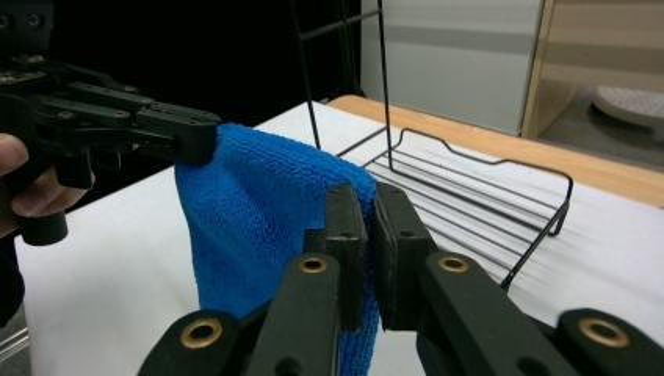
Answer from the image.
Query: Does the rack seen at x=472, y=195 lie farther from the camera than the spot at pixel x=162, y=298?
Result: yes
